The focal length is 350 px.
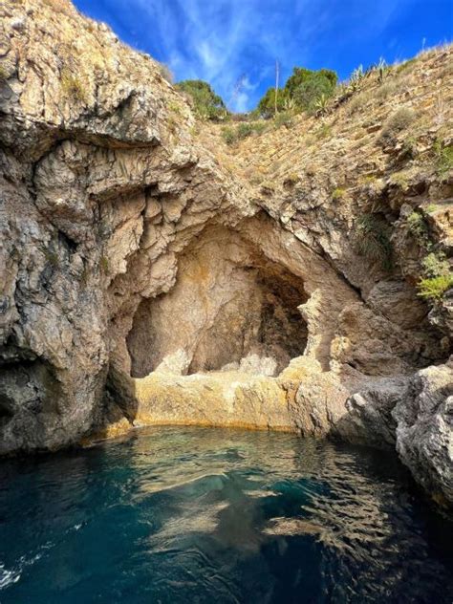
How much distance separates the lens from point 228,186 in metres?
15.4

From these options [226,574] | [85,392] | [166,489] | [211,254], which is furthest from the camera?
[211,254]

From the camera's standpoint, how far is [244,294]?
62.2 feet

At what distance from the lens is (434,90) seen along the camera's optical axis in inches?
569

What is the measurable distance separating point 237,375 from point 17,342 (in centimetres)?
849

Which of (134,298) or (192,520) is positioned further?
(134,298)

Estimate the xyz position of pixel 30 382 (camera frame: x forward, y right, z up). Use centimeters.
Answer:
(1034, -574, -236)

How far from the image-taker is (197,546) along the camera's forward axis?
5781 millimetres

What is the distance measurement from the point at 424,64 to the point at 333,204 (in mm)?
8889

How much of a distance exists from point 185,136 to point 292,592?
46.7ft

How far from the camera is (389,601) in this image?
4.55 meters

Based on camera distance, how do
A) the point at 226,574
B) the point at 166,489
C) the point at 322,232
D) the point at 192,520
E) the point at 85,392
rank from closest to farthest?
the point at 226,574
the point at 192,520
the point at 166,489
the point at 85,392
the point at 322,232

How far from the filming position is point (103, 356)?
11.5m

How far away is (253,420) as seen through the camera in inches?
526

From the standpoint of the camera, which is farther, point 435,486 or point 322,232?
point 322,232

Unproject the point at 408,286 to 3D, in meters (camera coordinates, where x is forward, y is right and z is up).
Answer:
(11.95, 6.15, 0.53)

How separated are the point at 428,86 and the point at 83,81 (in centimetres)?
1376

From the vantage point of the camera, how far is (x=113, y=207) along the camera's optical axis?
42.3ft

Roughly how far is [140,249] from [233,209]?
4.64m

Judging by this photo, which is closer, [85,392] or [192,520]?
[192,520]

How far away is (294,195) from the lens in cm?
1573

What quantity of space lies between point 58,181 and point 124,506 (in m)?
8.93

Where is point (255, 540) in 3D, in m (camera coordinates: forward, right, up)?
(5.94, 0.49, -4.01)
